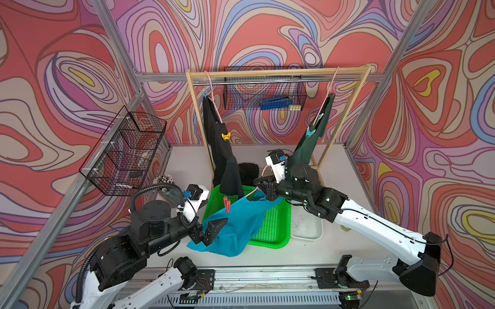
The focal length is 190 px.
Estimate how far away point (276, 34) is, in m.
0.805
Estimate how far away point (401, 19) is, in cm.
75.8
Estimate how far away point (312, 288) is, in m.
0.734
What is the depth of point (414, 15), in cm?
73.2
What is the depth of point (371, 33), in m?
0.796
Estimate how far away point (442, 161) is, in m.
0.649
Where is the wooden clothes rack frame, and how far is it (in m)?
(190, 74), 0.606 m
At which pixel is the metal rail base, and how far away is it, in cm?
(249, 288), 74.3 cm
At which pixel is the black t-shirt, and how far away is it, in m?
(228, 176), 0.681 m
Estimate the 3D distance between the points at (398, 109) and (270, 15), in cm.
68.5
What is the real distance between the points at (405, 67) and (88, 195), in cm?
135.9
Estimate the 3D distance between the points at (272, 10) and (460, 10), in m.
0.607
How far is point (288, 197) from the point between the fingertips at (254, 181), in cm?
14.4
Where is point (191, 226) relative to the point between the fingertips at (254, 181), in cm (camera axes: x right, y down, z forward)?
-16.2, 9.2, -20.4
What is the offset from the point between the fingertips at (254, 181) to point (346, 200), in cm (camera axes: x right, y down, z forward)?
24.0, 3.3, -17.3
